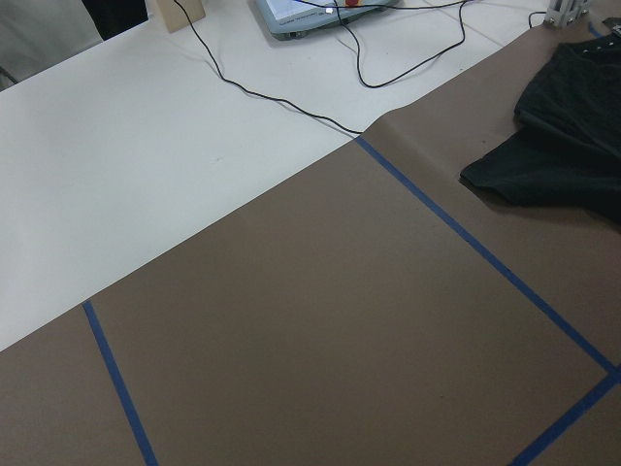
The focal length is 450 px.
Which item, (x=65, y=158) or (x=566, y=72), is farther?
(x=65, y=158)

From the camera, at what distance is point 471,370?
0.440 m

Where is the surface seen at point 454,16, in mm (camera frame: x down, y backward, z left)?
(-443, -912, -291)

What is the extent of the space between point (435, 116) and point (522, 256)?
0.771 feet

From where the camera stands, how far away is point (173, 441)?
44.0 cm

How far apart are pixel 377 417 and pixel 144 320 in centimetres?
27.7

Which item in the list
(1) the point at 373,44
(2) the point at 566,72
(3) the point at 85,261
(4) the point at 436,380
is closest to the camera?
(4) the point at 436,380

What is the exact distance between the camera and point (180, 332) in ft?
1.639

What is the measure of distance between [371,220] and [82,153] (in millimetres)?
587

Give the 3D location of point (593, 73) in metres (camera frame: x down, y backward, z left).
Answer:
(-0.226, -0.624, -0.392)

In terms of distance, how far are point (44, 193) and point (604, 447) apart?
0.870 meters

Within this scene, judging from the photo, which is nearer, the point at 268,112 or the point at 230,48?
the point at 268,112

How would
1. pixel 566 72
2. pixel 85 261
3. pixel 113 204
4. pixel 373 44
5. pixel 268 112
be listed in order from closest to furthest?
pixel 566 72 → pixel 85 261 → pixel 113 204 → pixel 268 112 → pixel 373 44

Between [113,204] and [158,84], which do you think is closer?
[113,204]

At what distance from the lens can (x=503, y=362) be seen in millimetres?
440

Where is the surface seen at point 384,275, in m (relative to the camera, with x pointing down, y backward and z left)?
(0.044, -0.507, -0.083)

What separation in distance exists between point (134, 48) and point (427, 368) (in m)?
0.923

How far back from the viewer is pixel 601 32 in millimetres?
675

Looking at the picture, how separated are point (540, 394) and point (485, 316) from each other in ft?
0.286

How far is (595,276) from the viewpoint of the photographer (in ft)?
1.560

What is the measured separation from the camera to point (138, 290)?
534 millimetres

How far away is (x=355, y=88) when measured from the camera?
2.740 ft

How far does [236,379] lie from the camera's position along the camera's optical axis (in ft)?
1.525
